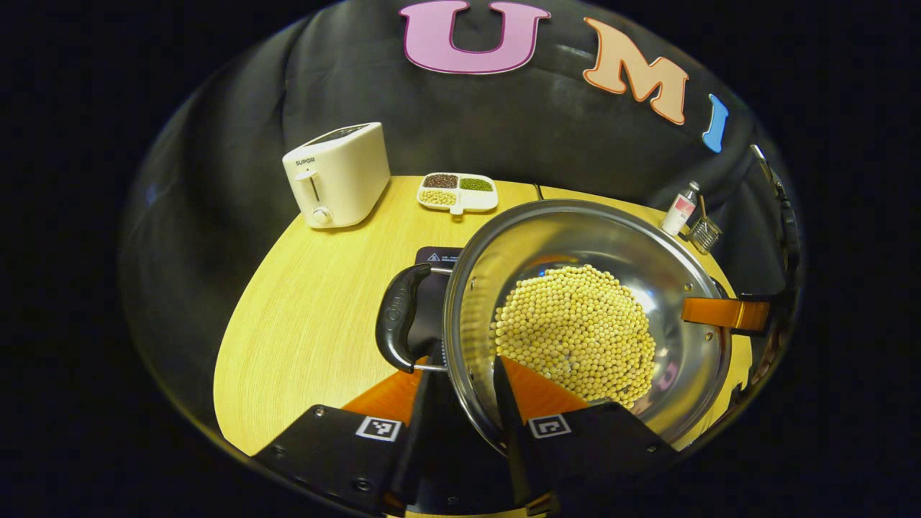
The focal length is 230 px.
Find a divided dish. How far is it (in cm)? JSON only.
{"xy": [457, 191], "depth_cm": 38.5}
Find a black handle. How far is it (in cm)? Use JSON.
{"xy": [399, 316], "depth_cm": 12.8}
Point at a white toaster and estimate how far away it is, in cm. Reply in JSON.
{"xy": [338, 176], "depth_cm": 24.5}
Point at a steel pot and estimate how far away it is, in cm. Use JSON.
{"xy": [575, 324], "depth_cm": 18.2}
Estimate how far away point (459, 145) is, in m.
0.406
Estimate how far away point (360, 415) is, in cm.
6.3
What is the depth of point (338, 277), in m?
0.257
